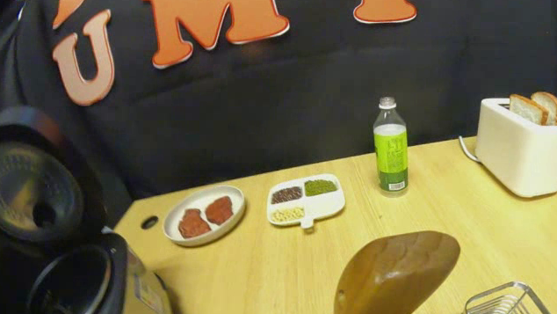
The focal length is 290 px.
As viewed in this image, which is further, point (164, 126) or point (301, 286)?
point (164, 126)

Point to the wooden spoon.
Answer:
(394, 289)

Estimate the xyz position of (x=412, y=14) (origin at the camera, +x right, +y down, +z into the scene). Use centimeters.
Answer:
(29.8, -42.1, 56.7)

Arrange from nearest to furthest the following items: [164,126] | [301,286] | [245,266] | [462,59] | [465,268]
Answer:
[465,268], [301,286], [245,266], [462,59], [164,126]

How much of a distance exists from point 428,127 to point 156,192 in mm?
857

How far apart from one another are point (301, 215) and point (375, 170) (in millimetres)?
238

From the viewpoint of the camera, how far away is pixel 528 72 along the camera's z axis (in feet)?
1.837

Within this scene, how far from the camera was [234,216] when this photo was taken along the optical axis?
0.566 meters

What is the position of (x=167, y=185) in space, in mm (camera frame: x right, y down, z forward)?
(-359, 88, 847)

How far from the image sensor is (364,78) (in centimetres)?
66.0

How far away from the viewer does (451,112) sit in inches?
26.20

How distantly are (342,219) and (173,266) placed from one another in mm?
358

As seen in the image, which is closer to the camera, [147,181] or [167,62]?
[167,62]

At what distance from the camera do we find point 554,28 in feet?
1.499

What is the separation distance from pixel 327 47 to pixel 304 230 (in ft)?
1.570

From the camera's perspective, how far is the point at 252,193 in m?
0.699

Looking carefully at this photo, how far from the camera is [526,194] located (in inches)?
14.07

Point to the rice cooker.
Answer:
[95, 311]

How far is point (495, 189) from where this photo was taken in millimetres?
429
